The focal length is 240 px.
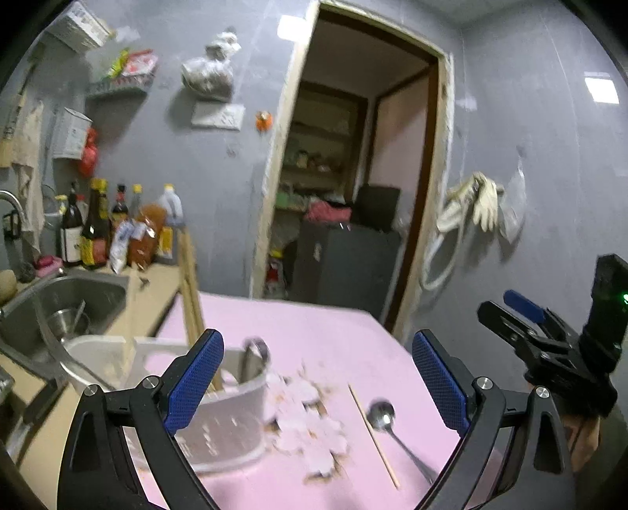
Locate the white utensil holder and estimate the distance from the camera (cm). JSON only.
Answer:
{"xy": [232, 416], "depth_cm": 14.8}

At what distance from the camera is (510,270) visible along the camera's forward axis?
2.230ft

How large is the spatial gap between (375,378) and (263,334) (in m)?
0.21

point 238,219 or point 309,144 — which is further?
point 309,144

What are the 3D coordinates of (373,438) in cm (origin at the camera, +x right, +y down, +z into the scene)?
(7.3, 21.8, 24.0)

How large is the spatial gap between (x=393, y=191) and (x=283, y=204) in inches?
36.68

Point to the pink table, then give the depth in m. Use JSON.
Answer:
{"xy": [322, 326], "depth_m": 0.504}

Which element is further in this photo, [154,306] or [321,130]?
[321,130]

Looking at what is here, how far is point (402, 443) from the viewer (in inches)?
9.08

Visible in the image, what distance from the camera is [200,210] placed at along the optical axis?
28.51 inches

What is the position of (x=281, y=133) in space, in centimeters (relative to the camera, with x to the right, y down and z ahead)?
(-11.7, -45.0, 73.3)

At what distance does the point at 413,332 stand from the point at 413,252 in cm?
40.9

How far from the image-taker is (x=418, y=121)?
1.25 meters

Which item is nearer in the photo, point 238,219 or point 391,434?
point 391,434

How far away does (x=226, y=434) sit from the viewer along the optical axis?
0.15m

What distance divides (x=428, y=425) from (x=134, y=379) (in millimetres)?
356

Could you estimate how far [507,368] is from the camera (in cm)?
61.4

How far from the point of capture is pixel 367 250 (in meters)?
1.35

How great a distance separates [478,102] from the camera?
0.75 metres
